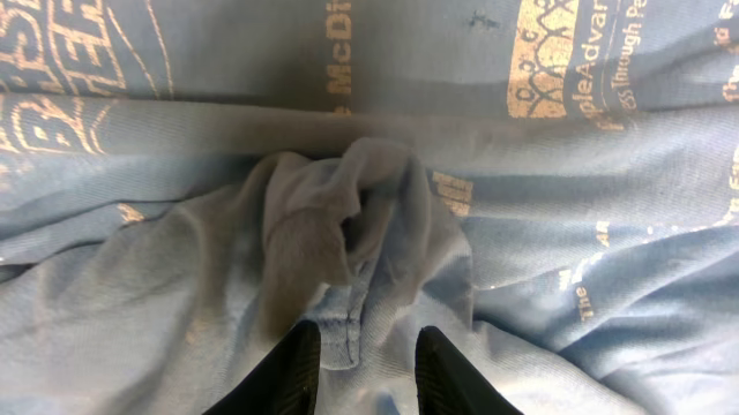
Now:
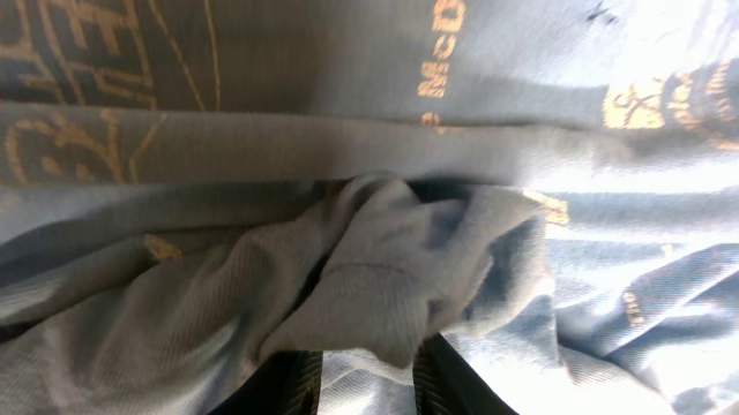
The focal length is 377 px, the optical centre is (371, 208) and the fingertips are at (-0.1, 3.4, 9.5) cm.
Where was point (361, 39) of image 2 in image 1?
[273, 49]
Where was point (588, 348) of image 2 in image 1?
[538, 341]
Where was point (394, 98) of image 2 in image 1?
[308, 95]
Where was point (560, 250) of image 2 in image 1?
[485, 234]
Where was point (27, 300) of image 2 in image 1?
[32, 243]
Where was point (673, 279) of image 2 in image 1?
[626, 275]
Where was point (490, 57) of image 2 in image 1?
[386, 59]
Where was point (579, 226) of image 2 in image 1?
[480, 203]
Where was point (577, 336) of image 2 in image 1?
[530, 330]
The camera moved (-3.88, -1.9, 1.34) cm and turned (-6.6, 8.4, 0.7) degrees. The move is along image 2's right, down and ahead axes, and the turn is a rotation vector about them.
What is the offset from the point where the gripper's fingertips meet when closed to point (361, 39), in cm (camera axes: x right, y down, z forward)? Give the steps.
Same point in image 1: (273, 49)
Lens distortion: small
With the camera's turn undone = (273, 49) rotated by (6.6, -8.4, -0.7) degrees = (201, -14)
Shift in x = 201 - 361 = -160 px
Pixels from centre = 201 - 371 = -170 px
Depth = (focal length × move right - pixels from centre × move ahead) / shift = (377 × (-3.88) - (-170) × 1.34) / (-160) = (-1462.76 - (-227.8)) / (-160) = -1234.96 / (-160) = 7.7 cm
Right of the camera = (x - centre x) × depth / focal length = (361 - 371) × 7.7 / 377 = -0.2 cm
Down from the camera = (y - centre y) × depth / focal length = (39 - 208) × 7.7 / 377 = -3.5 cm
From the fingertips = (right, down, depth) - fingertips = (-0.2, -3.5, 7.7) - (-0.1, 3.4, 9.5) = (-0.1, -6.9, -1.8) cm
If I closed now, would that point be between the fingertips? no
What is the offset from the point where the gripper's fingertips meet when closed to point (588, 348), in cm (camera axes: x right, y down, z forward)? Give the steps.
Same point in image 1: (538, 341)
Lens distortion: small
With the camera's turn undone = (538, 341) rotated by (6.6, -8.4, -0.7) degrees = (473, 287)
Shift in x = 473 - 588 = -115 px
Pixels from centre = 473 - 371 = 102 px
Depth = (focal length × move right - pixels from centre × move ahead) / shift = (377 × (-3.88) - 102 × 1.34) / (-115) = (-1462.76 - 136.68) / (-115) = -1599.44 / (-115) = 13.9 cm
Right of the camera = (x - centre x) × depth / focal length = (588 - 371) × 13.9 / 377 = 8.0 cm
Down from the camera = (y - centre y) × depth / focal length = (348 - 208) × 13.9 / 377 = 5.2 cm
From the fingertips = (right, down, depth) - fingertips = (8.0, 5.2, 13.9) - (-0.1, 3.4, 9.5) = (8.1, 1.8, 4.4) cm
If I closed now, would that point be between the fingertips? no
